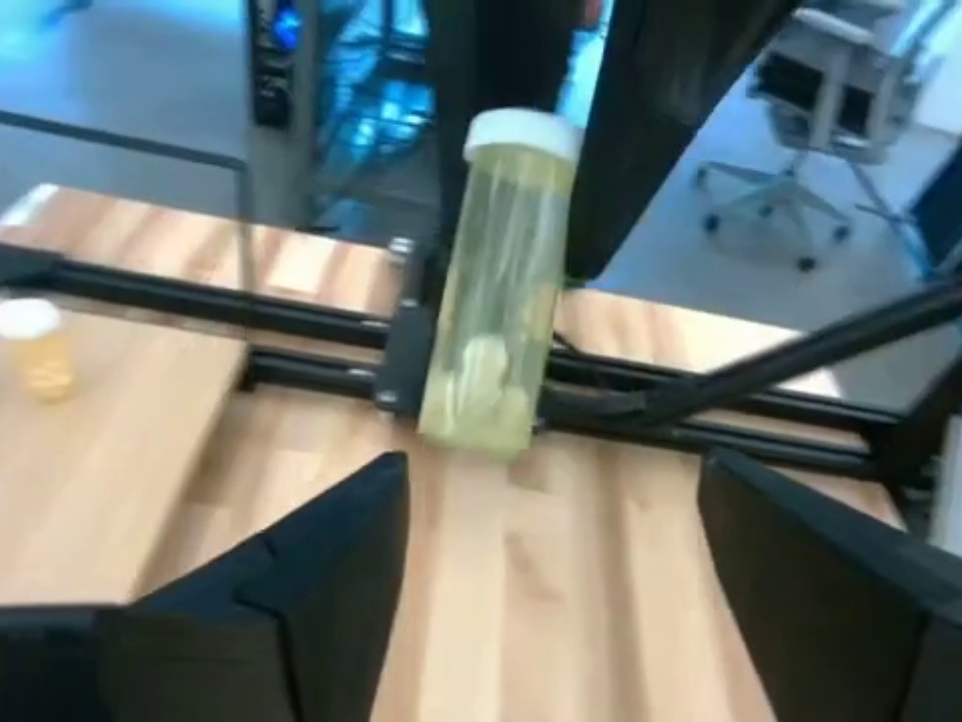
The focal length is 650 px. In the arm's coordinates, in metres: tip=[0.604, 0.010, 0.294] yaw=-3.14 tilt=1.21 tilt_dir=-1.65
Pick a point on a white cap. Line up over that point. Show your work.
White cap: at (510, 127)
Going straight down, the gripper lands: below the image
Offset right in the image ≈ -0.016 m
Offset up in the image ≈ 0.048 m
Image right, in the arm's axes = (cos(yaw), sin(yaw)) = (cos(-3.14), sin(-3.14)) = (-1.000, -0.002)
Image up, in the arm's axes = (-sin(yaw), cos(yaw)) = (0.002, -1.000)
Move = offset right × image right + offset up × image up = -0.016 × (-1.000, -0.002) + 0.048 × (0.002, -1.000) = (0.016, -0.048) m
Goal = tip + move = (0.604, 0.010) + (0.016, -0.048) = (0.620, -0.038) m
Distance to move = √(0.016² + (-0.048)²) = 0.051 m
Lined up before moving (within 0.02 m)? 0.051 ≥ 0.02, so no
